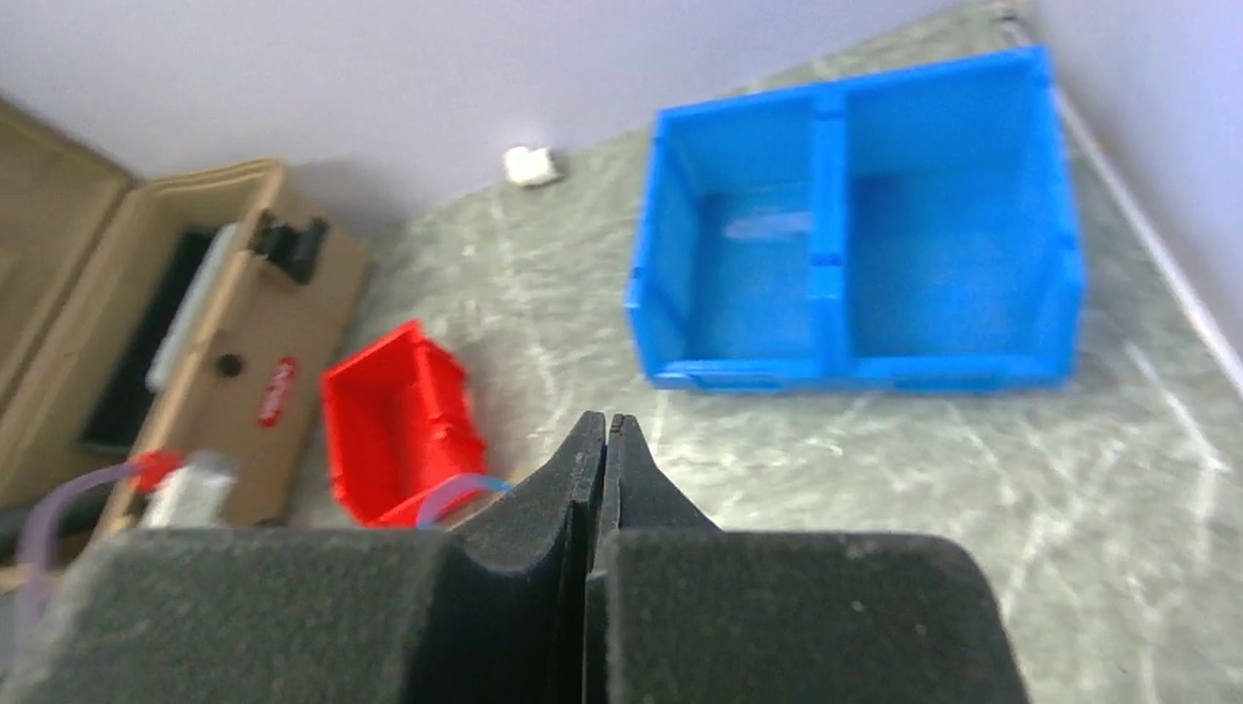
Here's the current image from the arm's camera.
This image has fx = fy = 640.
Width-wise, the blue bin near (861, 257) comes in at 302 mm.
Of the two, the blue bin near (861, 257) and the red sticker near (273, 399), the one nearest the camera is the blue bin.
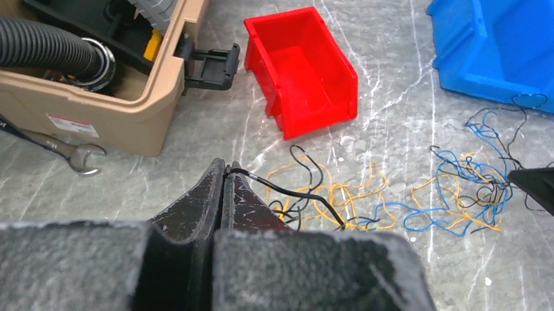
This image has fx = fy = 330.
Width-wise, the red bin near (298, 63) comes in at 130 mm.
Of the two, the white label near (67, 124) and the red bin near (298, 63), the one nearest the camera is the white label.
